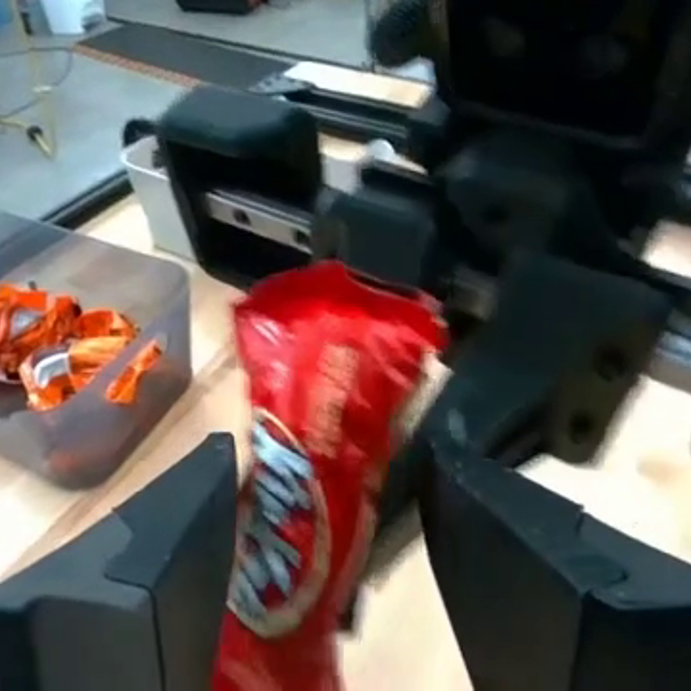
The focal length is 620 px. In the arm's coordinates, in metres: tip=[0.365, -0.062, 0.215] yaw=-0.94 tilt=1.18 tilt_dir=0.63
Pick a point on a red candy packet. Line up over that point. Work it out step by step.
Red candy packet: at (329, 452)
Going straight down, the gripper lands at: (329, 460)
Offset right in the picture ~ -0.002 m
Offset up in the picture ~ -0.007 m
Picture right, in the arm's axes = (cos(yaw), sin(yaw)) = (cos(-0.94), sin(-0.94)) = (0.590, -0.808)
Picture up, in the arm's axes = (-sin(yaw), cos(yaw)) = (0.808, 0.590)
Move = offset right * picture right + offset up * picture up = -0.002 * (0.590, -0.808) + (-0.007) * (0.808, 0.590) = (-0.007, -0.003) m
New position = tip + move = (0.365, -0.062) + (-0.007, -0.003) = (0.358, -0.065) m
Distance to move = sqrt((-0.007)**2 + (-0.003)**2) = 0.008 m
Lined up before the move (within 0.02 m)? 0.008 < 0.02, so yes
